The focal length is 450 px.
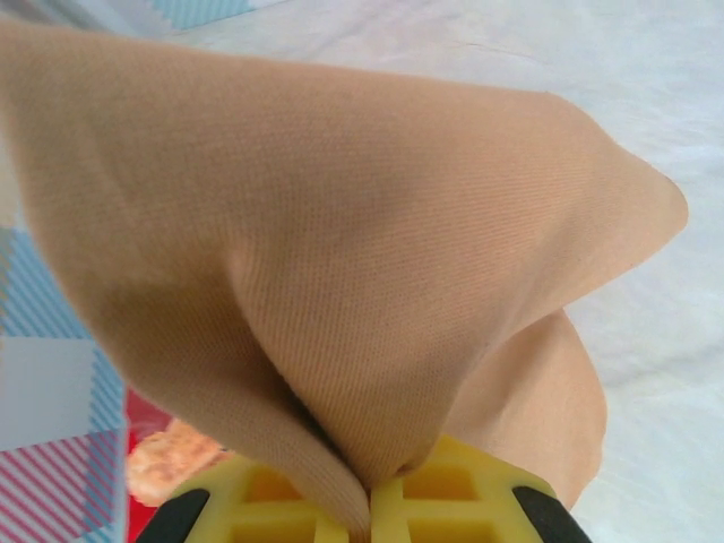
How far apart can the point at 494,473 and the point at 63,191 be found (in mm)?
71

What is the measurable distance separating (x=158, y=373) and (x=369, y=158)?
0.145 ft

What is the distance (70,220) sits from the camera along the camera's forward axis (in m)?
0.06

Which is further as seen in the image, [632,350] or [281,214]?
[632,350]

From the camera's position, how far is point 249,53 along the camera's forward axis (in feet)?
1.36

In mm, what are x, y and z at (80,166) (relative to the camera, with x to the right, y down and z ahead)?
(-34, -13, 55)

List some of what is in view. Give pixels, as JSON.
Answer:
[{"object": "tan cloth", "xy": [339, 260]}]

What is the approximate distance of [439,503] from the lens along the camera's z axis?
2.35 inches

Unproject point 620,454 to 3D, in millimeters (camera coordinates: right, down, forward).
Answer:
(165, 113, 273)

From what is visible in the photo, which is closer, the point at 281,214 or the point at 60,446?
the point at 281,214

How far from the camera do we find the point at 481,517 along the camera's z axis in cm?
5.8

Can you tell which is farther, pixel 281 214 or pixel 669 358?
pixel 669 358

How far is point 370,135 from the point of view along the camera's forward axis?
67 millimetres

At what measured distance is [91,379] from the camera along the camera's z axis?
1.363 ft

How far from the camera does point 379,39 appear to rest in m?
0.38

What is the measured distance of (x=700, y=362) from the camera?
10.58 inches

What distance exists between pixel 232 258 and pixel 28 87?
0.03m

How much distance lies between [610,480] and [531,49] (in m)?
0.31
